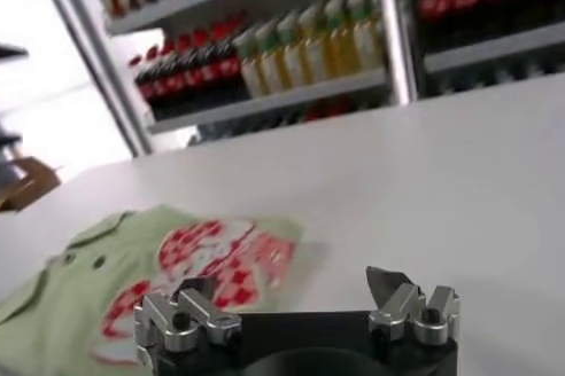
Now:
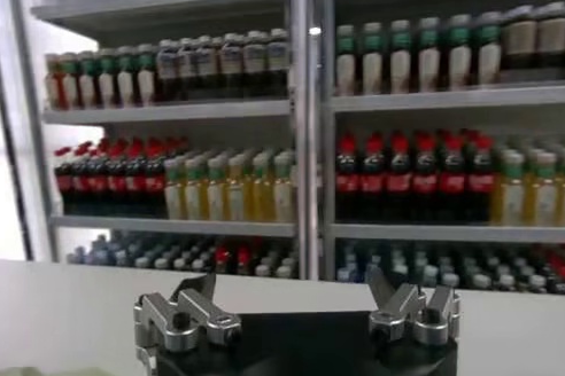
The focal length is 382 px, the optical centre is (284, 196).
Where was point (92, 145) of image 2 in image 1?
[159, 47]
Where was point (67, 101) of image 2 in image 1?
[122, 6]
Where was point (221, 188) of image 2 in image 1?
[297, 51]
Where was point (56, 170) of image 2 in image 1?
[136, 81]
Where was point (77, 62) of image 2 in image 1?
out of view
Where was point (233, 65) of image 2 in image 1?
out of view
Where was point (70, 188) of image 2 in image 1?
[153, 95]
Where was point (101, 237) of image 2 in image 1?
[194, 137]
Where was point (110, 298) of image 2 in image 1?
[238, 160]
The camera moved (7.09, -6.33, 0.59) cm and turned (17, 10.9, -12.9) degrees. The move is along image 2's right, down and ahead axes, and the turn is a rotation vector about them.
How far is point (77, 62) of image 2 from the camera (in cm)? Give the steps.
Match in image 1: out of view, so can't triangulate
Estimated depth ≈ 126.5 cm
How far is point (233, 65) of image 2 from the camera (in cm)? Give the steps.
Match in image 1: out of view, so can't triangulate
Estimated depth ≈ 114.3 cm
